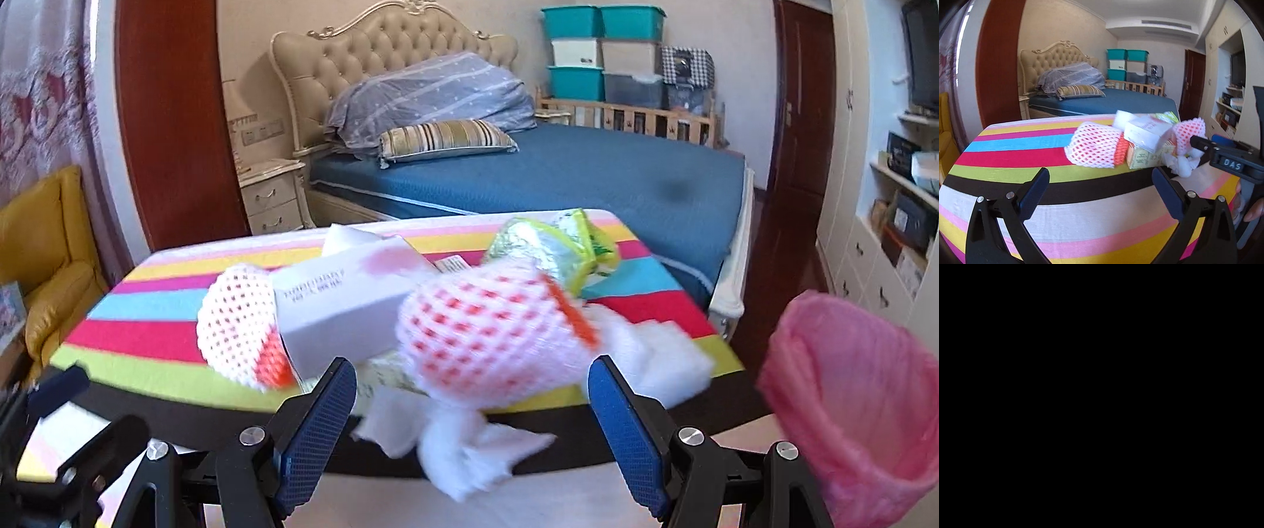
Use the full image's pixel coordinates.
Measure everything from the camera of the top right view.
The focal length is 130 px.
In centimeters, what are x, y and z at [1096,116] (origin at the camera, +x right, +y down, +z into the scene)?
(-2.0, -7.2, 50.0)

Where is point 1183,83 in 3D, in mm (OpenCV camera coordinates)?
(2512, -1551, 3021)

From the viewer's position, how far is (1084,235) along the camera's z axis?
118 millimetres

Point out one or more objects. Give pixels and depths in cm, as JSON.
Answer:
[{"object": "striped table", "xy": [1020, 146], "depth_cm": 28.0}, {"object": "yellowish box", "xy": [1144, 157], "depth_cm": 22.1}, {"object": "white carton", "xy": [1144, 132], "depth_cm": 19.2}]

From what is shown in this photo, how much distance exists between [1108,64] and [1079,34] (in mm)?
1421

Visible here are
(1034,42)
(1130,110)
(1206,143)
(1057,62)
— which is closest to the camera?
(1206,143)

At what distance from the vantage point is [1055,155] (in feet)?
0.849

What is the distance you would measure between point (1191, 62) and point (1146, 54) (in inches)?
56.23

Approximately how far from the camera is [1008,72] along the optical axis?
0.486m

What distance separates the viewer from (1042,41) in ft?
4.970

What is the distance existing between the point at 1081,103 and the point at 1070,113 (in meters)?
0.162

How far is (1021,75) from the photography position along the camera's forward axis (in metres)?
1.447

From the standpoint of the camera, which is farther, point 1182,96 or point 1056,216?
point 1182,96

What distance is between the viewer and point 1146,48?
3178 millimetres

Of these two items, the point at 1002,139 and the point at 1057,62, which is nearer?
the point at 1002,139

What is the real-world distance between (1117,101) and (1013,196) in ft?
4.412

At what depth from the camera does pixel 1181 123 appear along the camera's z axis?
209 millimetres

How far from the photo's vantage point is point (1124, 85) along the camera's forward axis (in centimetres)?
326.3
